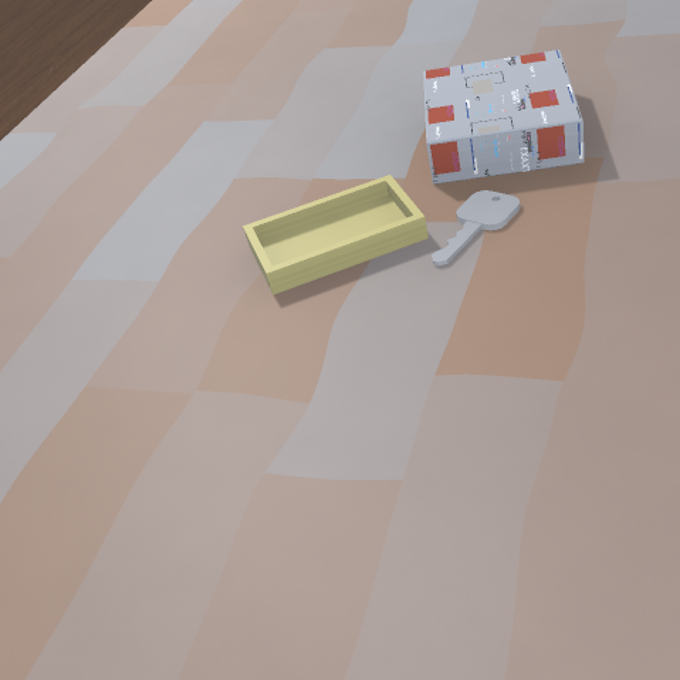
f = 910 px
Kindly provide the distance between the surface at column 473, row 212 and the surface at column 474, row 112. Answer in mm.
59 millimetres.
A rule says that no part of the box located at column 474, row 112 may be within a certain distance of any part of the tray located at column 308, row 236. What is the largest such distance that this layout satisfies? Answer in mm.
19 millimetres.
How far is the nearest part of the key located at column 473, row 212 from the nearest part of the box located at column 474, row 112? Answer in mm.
16 millimetres.
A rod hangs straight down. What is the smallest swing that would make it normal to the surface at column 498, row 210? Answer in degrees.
1 degree.
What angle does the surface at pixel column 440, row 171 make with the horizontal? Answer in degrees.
90 degrees.
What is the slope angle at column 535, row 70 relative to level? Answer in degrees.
0 degrees.
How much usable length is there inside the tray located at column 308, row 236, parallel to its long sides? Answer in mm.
67 millimetres.
